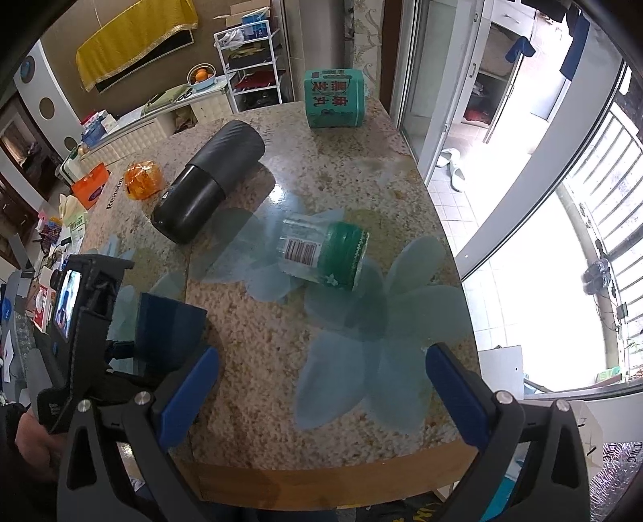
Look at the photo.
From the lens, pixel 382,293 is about 26cm away.
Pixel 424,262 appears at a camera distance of 27cm.
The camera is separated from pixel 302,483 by 18cm.
